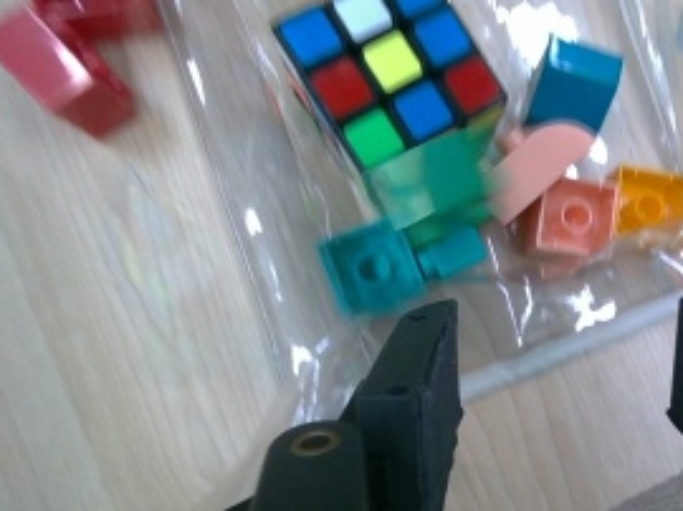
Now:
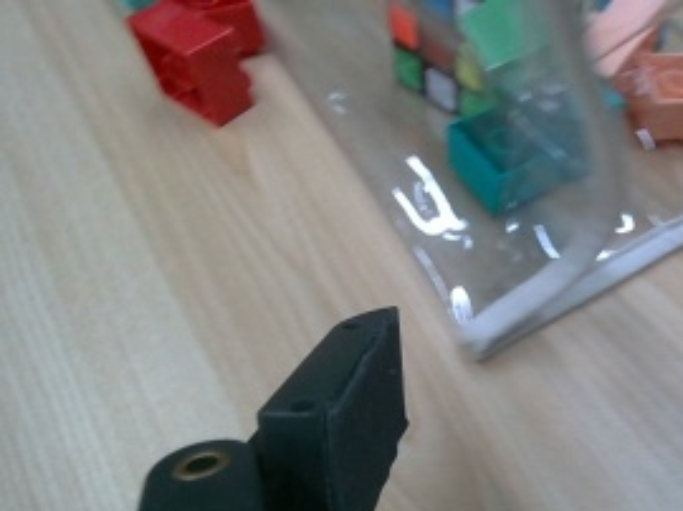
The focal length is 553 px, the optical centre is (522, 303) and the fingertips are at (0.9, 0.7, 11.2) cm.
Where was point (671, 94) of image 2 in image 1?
[558, 236]
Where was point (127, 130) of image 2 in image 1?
[4, 140]
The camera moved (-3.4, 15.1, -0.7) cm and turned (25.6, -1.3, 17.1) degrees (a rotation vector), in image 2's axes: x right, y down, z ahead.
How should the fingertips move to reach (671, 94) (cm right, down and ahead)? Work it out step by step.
In image 1: (558, 236)
Lens distortion: small
Corrected for the turn = (558, 236) rotated by (-25.6, 1.3, -17.1) degrees = (589, 476)
Parallax in y = 476 - 94 = 382 px
Pixels from centre = 476 - 303 = 173 px
Depth = (focal length * move down - pixels from centre * move ahead) / parallax = (553 * 15.1 - 173 * (-0.7)) / 382 = (8350.3 - (-121.1)) / 382 = 8471.4 / 382 = 22.2 cm
Right of the camera = (x - centre x) * depth / focal length = (671 - 522) * 22.2 / 553 = 6.0 cm
Down from the camera = (y - centre y) * depth / focal length = (94 - 303) * 22.2 / 553 = -8.4 cm
From the fingertips = (right, down, depth) - fingertips = (6.0, -8.4, 22.2) - (0.9, 0.7, 11.2) = (5.1, -9.1, 11.0) cm
Between the fingers? no
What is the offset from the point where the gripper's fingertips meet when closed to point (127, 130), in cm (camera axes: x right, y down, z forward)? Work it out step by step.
In image 1: (4, 140)
Lens distortion: small
Corrected for the turn = (4, 140) rotated by (-25.6, 1.3, -17.1) degrees = (23, 549)
Parallax in y = 549 - 130 = 419 px
Pixels from centre = 549 - 303 = 246 px
Depth = (focal length * move down - pixels from centre * move ahead) / parallax = (553 * 15.1 - 246 * (-0.7)) / 419 = (8350.3 - (-172.2)) / 419 = 8522.5 / 419 = 20.3 cm
Right of the camera ≈ -14.7 cm
Down from the camera ≈ -6.4 cm
From the fingertips = (right, down, depth) - fingertips = (-14.7, -6.4, 20.3) - (0.9, 0.7, 11.2) = (-15.6, -7.1, 9.1) cm
Between the fingers? no
